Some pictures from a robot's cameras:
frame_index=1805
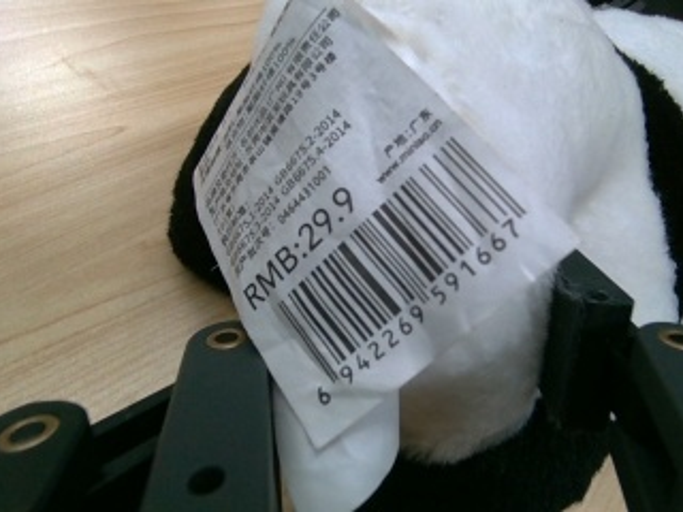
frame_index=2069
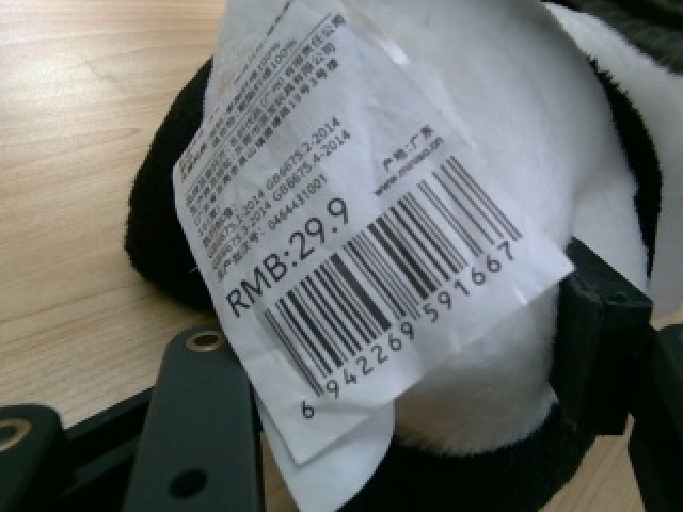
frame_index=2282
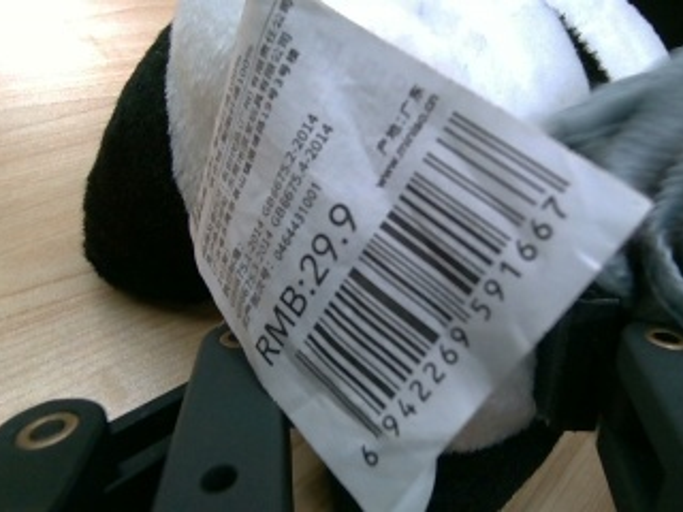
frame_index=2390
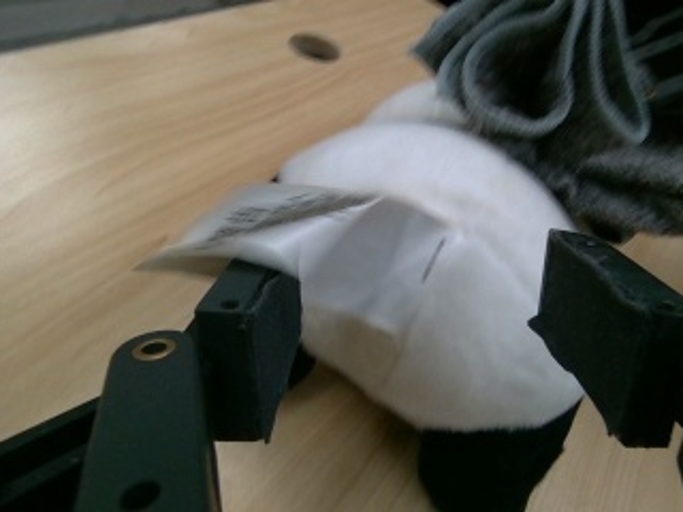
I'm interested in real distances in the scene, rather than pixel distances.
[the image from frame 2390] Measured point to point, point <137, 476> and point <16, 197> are 0.256 m apart.
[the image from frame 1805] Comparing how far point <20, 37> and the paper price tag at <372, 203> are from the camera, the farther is point <20, 37>.
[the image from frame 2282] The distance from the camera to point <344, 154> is 0.062 m.
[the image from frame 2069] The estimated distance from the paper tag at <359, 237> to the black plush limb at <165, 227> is 0.082 m.
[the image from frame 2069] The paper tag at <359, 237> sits 0.070 m from the camera.
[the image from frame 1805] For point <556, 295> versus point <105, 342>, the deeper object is point <105, 342>.
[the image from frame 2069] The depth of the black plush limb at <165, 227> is 0.133 m.
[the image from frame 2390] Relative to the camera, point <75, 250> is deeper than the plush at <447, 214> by 0.083 m.
